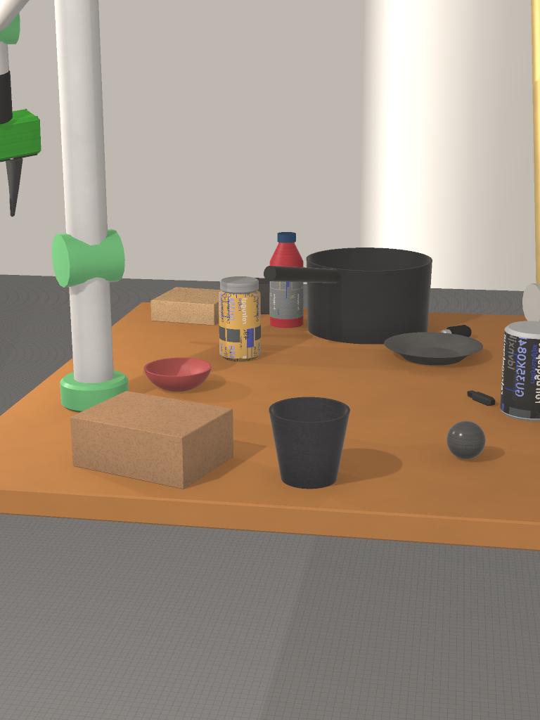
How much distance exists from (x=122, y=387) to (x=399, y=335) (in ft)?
1.564

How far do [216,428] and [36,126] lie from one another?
66.4 centimetres

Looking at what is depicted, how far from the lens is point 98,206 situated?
132.9 cm

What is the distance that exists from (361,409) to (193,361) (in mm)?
260

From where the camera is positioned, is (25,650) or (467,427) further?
(25,650)

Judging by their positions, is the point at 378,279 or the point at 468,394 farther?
the point at 378,279

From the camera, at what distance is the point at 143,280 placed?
6.269 m

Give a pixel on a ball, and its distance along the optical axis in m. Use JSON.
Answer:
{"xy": [465, 439], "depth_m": 1.197}

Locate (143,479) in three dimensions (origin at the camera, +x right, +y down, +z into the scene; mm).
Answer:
(-134, 126, 1163)

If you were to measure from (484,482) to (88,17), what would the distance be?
2.254ft

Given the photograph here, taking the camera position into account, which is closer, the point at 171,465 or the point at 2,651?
the point at 171,465

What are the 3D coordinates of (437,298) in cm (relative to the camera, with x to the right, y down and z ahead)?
(88.2, -32.4, 579.0)

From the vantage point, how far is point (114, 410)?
1207 millimetres

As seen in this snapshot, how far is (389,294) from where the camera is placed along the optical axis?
65.68 inches

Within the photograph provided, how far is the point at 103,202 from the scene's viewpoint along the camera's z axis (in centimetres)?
133.5

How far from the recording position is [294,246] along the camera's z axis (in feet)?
5.816

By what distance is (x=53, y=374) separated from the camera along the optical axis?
5.059 feet

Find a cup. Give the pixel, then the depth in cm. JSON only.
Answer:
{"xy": [309, 441], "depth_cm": 111.7}

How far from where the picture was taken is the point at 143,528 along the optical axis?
10.011ft
